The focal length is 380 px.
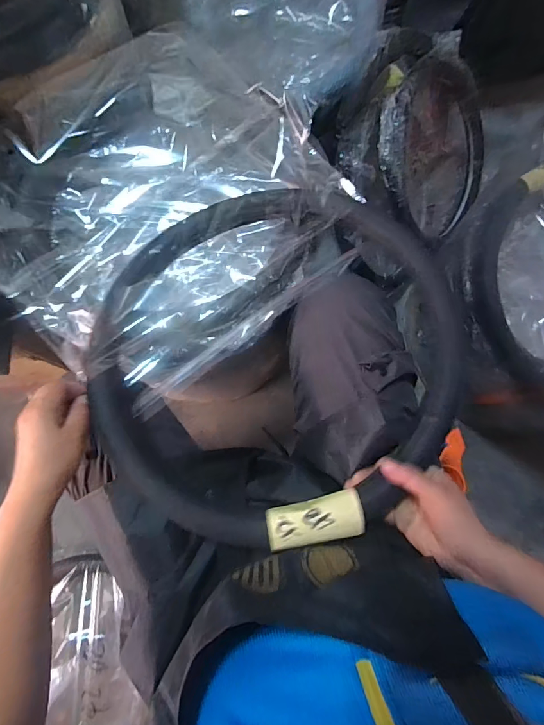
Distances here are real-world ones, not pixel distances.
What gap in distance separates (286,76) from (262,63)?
1.84 inches

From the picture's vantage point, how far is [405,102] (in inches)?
27.78

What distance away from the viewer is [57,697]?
2.333 feet

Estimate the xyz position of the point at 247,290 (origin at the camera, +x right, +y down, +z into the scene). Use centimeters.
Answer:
(-3.1, -9.2, 49.4)

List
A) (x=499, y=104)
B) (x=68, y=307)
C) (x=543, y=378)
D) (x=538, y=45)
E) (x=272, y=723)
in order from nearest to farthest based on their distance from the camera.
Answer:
(x=272, y=723)
(x=68, y=307)
(x=543, y=378)
(x=538, y=45)
(x=499, y=104)

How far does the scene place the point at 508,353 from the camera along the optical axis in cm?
62.5

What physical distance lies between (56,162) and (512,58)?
1.182m

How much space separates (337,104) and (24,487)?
2.506ft

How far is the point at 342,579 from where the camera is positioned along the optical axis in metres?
0.328

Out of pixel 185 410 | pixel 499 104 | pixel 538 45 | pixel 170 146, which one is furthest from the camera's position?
pixel 499 104

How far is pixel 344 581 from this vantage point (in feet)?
1.055

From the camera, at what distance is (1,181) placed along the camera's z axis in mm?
497

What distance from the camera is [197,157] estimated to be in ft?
1.912

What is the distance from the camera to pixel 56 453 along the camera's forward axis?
34.8 centimetres

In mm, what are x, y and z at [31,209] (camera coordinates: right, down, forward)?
(-324, -206, 515)

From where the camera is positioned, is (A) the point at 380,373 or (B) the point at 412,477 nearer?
(B) the point at 412,477

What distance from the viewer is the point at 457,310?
682 mm

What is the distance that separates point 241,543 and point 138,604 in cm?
12.4

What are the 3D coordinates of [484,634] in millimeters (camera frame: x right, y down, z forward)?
(133, 171, 241)

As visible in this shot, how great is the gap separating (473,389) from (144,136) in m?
0.754

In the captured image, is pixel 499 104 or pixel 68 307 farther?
pixel 499 104

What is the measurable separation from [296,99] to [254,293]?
0.287m

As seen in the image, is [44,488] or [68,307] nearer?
[44,488]
